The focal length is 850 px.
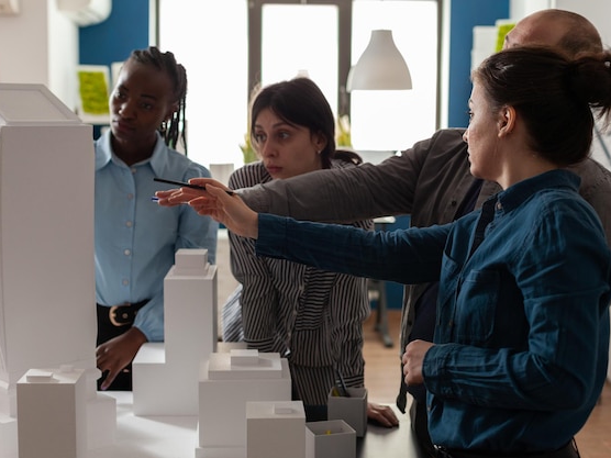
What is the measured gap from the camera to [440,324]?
1.24 metres

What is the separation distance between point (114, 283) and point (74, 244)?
1.56ft

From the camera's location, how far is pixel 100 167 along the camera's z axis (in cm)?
201

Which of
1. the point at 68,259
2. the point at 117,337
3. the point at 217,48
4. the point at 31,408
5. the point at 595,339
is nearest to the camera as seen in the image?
the point at 595,339

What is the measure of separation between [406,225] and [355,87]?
153cm

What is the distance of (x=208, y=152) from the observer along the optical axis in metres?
6.13

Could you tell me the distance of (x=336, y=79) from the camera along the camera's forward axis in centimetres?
615

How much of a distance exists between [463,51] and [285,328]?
4421mm

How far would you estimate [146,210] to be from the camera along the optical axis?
2.01m

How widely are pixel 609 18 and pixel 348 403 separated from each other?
4078mm

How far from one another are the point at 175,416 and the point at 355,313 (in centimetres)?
49

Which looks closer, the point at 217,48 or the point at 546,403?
the point at 546,403

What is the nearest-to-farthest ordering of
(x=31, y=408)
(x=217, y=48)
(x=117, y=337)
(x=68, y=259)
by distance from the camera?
(x=31, y=408) < (x=68, y=259) < (x=117, y=337) < (x=217, y=48)

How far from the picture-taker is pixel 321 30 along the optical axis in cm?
611

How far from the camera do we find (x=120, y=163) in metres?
2.01

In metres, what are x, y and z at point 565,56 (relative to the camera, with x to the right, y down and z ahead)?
(0.35, -0.23, 1.14)

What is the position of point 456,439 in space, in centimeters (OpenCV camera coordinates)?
(21, 29, 116)

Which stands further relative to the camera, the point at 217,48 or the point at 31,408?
the point at 217,48

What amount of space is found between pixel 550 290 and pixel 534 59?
0.32 meters

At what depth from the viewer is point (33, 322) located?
1497 mm

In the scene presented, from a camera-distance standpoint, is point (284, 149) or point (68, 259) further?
point (284, 149)

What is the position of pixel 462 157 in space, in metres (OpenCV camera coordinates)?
(0.30, -0.14, 1.64)

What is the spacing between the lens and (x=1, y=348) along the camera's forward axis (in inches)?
58.1
